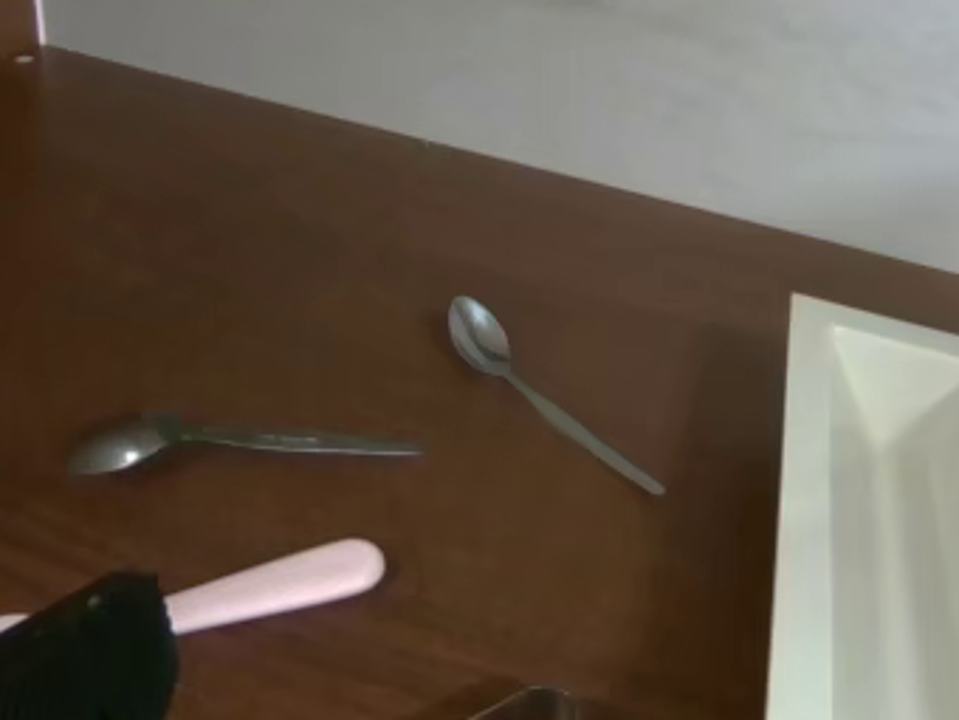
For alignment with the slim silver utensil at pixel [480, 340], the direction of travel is left.
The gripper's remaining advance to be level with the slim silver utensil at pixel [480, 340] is thirty-one centimetres.
